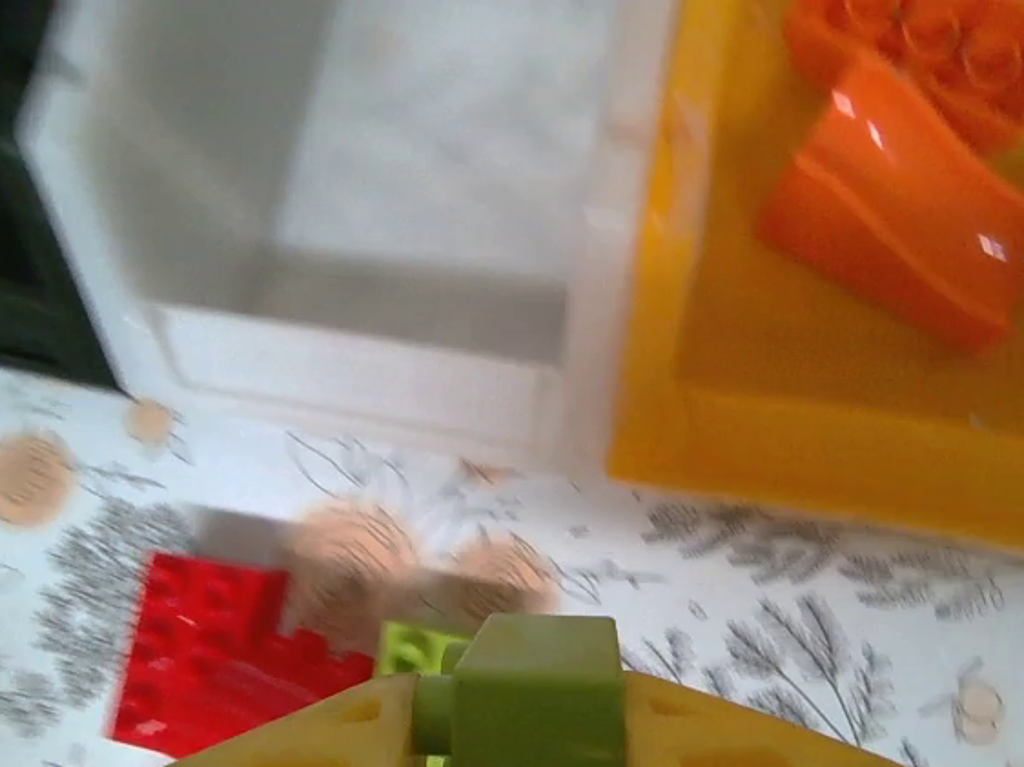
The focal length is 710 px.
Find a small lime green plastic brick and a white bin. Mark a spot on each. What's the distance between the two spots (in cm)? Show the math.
Small lime green plastic brick: pixel (538, 731), depth ~ 7.7 cm
White bin: pixel (389, 164), depth ~ 21.3 cm
Gap across the image ~ 12.0 cm
Depth gap = 21.3 - 7.7 = 13.6 cm
Straight-line distance = sqrt(gap across the image**2 + depth gap**2) = sqrt(12.0**2 + 13.6**2) = 18.1 cm
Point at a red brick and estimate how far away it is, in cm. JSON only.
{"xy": [217, 656], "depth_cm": 17.4}
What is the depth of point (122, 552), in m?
0.205
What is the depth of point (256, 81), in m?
0.188
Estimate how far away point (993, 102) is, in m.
0.165
